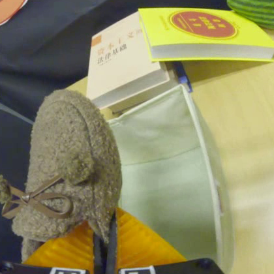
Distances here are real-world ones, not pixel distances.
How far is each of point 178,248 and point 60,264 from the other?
0.952 feet

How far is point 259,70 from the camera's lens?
1.218 ft

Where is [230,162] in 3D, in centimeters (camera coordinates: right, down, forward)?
(15.9, 5.0, 33.5)

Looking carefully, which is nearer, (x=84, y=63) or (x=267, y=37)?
(x=267, y=37)

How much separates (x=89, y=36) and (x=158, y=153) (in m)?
0.471

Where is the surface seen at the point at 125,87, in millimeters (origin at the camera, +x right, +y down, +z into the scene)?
(-19, -103, 380)

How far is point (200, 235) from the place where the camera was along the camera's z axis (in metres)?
0.300

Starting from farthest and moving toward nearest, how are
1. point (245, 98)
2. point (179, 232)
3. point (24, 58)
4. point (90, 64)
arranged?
point (24, 58)
point (90, 64)
point (245, 98)
point (179, 232)

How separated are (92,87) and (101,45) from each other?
0.537ft

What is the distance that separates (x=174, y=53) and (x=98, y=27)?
353 mm

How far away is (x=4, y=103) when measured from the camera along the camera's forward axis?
777 mm

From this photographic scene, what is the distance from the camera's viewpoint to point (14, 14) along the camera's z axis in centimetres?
45.8

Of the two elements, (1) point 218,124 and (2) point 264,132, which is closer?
(2) point 264,132

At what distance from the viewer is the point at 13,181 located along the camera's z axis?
763 millimetres

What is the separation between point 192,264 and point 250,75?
425 millimetres

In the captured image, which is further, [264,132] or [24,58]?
[24,58]

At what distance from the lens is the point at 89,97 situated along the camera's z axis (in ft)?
1.331

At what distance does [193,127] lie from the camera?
0.310 meters

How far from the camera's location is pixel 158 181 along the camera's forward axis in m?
0.386

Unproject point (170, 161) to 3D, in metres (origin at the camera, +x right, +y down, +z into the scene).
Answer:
(0.062, 0.052, 0.394)

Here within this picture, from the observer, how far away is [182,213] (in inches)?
13.20

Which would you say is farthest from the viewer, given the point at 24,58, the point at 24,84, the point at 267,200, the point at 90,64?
the point at 24,84

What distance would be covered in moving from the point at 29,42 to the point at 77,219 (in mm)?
676
